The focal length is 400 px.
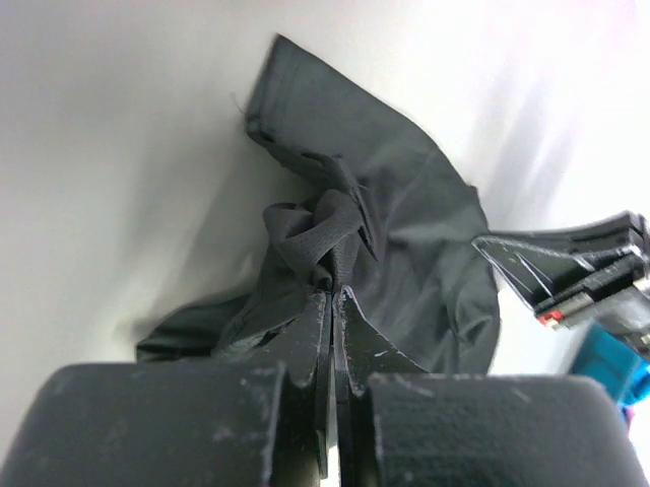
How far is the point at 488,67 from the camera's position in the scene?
349mm

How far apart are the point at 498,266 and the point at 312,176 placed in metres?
0.204

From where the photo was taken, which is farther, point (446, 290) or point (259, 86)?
point (446, 290)

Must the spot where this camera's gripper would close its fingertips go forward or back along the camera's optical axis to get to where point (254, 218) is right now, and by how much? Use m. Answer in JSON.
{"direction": "forward", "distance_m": 0.109}

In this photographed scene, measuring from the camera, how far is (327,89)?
26.2 cm

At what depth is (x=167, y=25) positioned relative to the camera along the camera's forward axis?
201 mm

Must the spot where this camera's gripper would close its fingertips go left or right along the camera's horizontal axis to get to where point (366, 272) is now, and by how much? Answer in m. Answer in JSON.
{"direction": "right", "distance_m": 0.025}

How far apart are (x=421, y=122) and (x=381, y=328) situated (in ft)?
0.562

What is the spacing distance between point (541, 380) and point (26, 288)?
236mm

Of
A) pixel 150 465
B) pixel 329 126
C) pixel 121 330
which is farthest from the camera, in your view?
pixel 329 126

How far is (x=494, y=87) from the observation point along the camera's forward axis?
0.361 m

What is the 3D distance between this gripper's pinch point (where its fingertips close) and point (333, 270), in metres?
0.013

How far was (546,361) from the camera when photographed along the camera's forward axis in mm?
603

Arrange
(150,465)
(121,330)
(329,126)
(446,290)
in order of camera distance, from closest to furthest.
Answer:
(150,465), (121,330), (329,126), (446,290)

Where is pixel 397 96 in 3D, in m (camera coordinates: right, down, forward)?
(0.051, -0.112, 0.299)

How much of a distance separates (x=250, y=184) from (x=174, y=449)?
0.230 meters

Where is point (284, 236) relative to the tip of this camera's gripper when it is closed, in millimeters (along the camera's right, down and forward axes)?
(-19, -22, 12)

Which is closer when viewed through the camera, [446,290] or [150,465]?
[150,465]

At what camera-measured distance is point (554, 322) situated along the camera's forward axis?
1.112 ft

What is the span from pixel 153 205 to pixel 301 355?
170 millimetres

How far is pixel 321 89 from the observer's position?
10.21 inches

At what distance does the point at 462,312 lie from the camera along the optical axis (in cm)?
39.7

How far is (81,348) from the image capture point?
219mm

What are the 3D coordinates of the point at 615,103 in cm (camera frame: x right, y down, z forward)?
(36.9, -18.1, 50.7)

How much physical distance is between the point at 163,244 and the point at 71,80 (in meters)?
0.092

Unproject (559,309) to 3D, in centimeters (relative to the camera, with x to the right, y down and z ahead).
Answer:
(19.2, 5.5, 33.1)

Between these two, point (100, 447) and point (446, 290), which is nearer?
point (100, 447)
